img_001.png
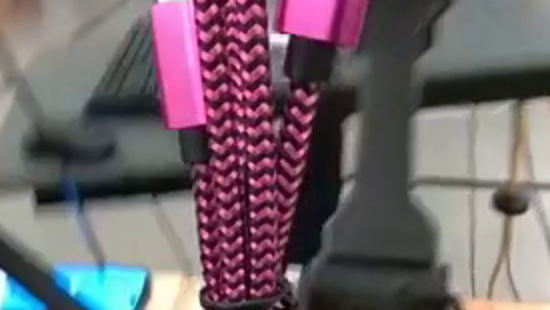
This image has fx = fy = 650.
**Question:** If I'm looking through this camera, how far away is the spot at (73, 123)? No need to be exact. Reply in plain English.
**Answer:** The spot at (73, 123) appears at a camera distance of 79 cm.

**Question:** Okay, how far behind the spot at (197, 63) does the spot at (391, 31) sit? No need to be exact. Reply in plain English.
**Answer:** The depth gap between the spot at (197, 63) and the farther spot at (391, 31) is 41 cm.

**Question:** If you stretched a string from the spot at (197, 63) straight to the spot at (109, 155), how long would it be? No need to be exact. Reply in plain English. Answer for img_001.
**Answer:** The 3D distance between the spot at (197, 63) and the spot at (109, 155) comes to 69 cm.

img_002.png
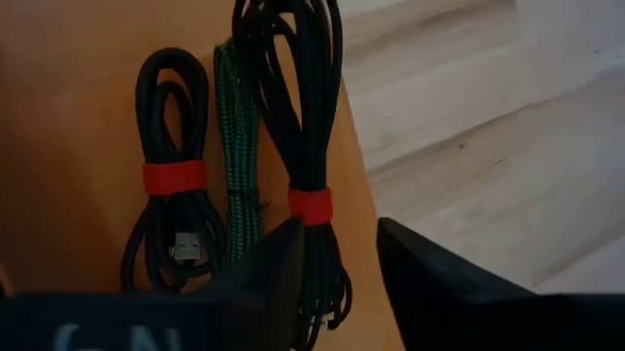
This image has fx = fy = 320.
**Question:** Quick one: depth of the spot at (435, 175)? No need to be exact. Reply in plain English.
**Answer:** The z-distance from the camera to the spot at (435, 175) is 23 cm.

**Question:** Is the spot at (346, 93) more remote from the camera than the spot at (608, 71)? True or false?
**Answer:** false

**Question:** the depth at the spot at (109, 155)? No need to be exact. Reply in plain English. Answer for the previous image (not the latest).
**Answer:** The camera sees the spot at (109, 155) at a depth of 75 cm.

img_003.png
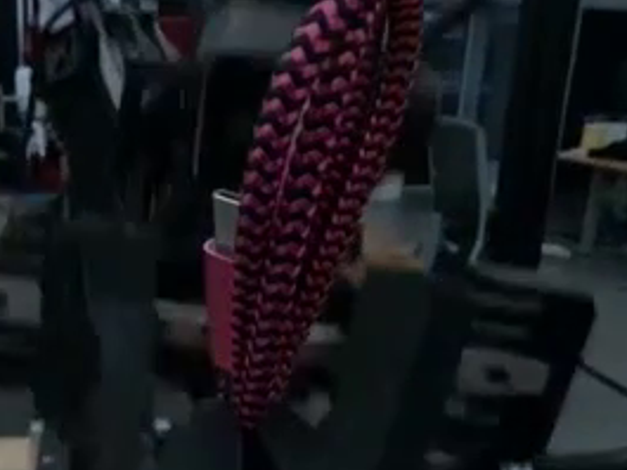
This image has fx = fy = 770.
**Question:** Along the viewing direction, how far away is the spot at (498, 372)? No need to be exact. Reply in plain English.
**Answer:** The spot at (498, 372) appears at a camera distance of 22 cm.

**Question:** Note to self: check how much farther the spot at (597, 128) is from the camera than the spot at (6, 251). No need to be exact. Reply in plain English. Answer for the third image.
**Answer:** Along the optical axis, the spot at (597, 128) is offset behind the spot at (6, 251) by 548 cm.

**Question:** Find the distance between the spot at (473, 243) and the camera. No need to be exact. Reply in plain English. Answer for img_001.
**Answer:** The spot at (473, 243) appears at a camera distance of 224 cm.

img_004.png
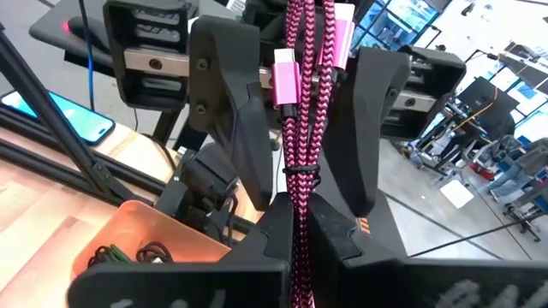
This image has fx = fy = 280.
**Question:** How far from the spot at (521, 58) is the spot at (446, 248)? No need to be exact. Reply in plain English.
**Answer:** The Euclidean distance from the spot at (446, 248) to the spot at (521, 58) measures 329 cm.

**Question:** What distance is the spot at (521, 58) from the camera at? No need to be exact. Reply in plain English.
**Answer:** As far as I can tell, the spot at (521, 58) is 408 cm from the camera.

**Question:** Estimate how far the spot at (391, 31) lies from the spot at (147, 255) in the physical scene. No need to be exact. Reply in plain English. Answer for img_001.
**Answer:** The actual distance between the spot at (147, 255) and the spot at (391, 31) is close to 37 cm.

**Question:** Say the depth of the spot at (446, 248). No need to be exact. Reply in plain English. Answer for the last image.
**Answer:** The spot at (446, 248) lies at roughly 288 cm from the camera.

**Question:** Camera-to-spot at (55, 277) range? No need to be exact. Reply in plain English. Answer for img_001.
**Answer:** The depth of the spot at (55, 277) is 44 cm.

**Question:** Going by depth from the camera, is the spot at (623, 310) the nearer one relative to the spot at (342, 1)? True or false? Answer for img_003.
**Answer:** false

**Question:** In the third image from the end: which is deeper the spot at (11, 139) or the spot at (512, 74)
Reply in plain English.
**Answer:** Comparing the spot at (512, 74) and the spot at (11, 139), the more distant object is the spot at (512, 74).

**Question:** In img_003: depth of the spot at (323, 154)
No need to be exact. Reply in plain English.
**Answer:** From where the picture was taken, the spot at (323, 154) is about 10 cm away.

